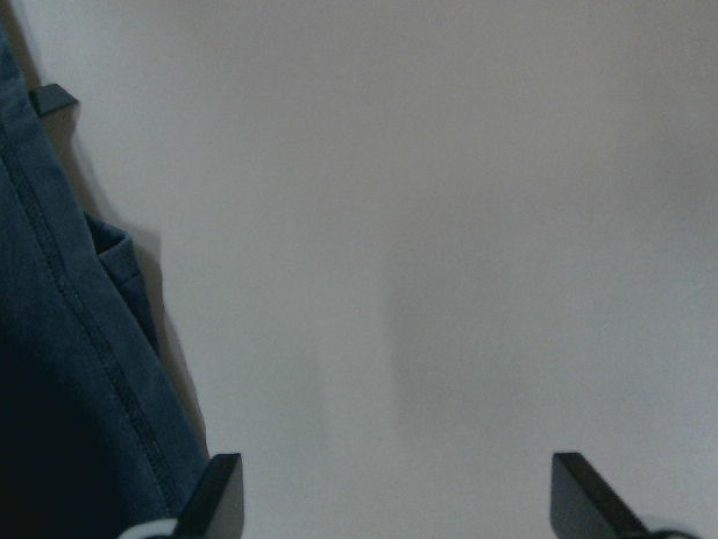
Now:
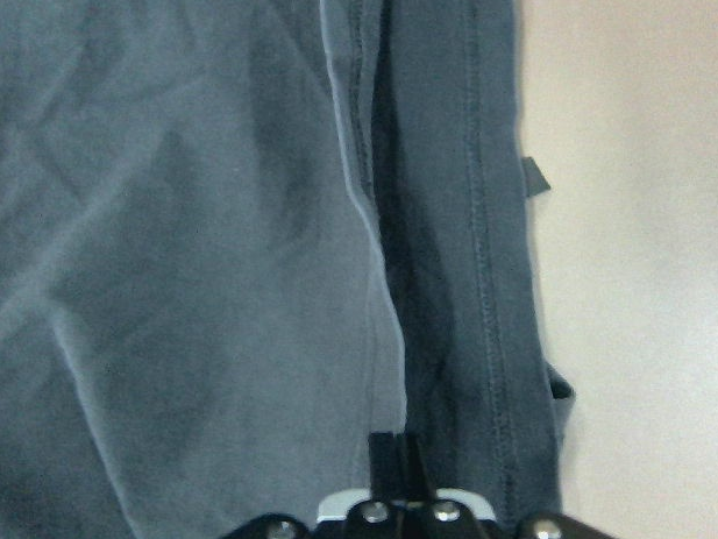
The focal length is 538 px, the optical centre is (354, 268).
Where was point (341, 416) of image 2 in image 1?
out of view
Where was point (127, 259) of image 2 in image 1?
out of view
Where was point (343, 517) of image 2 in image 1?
out of view
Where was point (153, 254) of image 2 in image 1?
out of view
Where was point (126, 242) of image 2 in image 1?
out of view
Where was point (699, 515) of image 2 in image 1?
out of view
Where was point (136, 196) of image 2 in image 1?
out of view
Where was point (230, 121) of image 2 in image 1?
out of view
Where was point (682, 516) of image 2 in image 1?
out of view
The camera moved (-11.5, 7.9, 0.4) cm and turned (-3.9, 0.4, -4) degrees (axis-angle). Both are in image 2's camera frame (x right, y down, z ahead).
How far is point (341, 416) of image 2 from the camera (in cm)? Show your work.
In image 1: out of view, so can't triangulate
Estimated depth ~ 20.0 cm
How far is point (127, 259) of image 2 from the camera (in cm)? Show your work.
In image 1: out of view, so can't triangulate
Estimated depth ~ 20.7 cm
